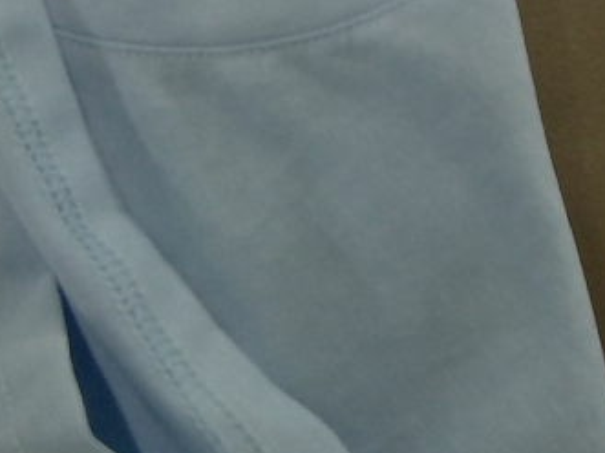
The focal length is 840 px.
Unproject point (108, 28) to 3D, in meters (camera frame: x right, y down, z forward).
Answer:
(-0.042, -0.043, 0.187)

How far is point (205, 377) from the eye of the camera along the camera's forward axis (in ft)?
0.550

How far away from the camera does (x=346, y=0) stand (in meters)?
0.173

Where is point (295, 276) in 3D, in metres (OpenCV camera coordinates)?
(-0.001, 0.010, 0.172)

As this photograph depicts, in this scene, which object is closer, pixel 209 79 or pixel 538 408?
pixel 538 408

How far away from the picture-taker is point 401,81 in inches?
6.65

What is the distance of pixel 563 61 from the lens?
0.529 feet

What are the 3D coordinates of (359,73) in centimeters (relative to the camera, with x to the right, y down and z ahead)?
(1.2, -3.1, 17.1)

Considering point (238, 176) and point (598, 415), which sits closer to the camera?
point (598, 415)

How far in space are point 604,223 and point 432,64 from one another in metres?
0.046

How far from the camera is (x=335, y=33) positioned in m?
0.173

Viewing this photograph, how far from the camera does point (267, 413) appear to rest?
6.45 inches

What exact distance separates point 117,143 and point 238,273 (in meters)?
0.039

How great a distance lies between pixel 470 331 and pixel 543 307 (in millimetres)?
15

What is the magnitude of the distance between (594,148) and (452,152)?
0.028m

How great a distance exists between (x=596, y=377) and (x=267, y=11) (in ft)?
0.325

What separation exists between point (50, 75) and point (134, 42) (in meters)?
0.020

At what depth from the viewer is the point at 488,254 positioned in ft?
0.533

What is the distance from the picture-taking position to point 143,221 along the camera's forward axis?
0.182 m

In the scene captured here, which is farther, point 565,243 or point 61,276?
point 61,276

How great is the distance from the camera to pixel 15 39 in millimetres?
190
